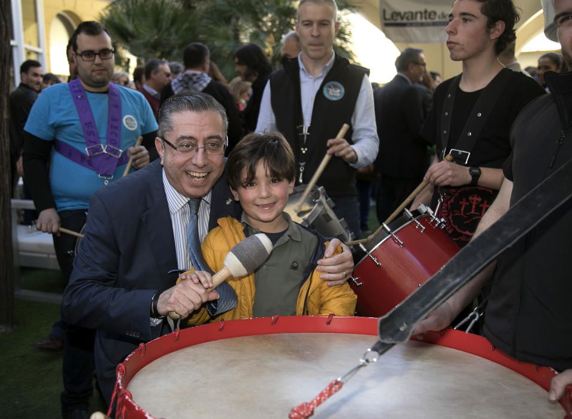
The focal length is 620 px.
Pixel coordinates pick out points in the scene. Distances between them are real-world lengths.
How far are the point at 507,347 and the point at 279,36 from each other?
1330cm

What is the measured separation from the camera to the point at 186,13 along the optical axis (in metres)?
16.0

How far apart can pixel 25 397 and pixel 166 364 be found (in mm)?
2260

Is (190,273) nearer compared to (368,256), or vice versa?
(190,273)

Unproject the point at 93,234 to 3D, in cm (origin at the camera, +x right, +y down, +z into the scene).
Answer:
(-68, 9, 221)

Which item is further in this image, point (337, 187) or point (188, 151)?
point (337, 187)

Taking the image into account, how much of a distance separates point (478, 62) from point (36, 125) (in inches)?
95.9

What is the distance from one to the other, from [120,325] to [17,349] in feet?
8.43

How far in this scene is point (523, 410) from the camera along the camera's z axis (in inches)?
54.7

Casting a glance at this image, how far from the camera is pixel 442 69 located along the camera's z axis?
36.0 feet

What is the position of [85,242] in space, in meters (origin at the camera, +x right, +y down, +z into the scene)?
(-0.72, 0.12, 2.24)

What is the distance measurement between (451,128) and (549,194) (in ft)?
6.57

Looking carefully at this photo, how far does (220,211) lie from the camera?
8.23ft

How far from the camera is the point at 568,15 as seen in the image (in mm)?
1704

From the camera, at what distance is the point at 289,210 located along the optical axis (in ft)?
9.95

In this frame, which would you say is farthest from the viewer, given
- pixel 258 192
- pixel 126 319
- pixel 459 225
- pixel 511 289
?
pixel 459 225

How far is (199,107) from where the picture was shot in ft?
7.59

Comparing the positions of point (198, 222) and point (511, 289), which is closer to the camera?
point (511, 289)

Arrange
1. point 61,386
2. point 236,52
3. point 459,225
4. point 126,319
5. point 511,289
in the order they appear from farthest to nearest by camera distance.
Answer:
point 236,52 → point 61,386 → point 459,225 → point 126,319 → point 511,289

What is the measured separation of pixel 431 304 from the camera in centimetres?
109

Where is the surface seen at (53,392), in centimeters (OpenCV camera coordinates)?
(-132, 104, 354)

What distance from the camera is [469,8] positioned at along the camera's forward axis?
300 centimetres

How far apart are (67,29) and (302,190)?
53.0ft
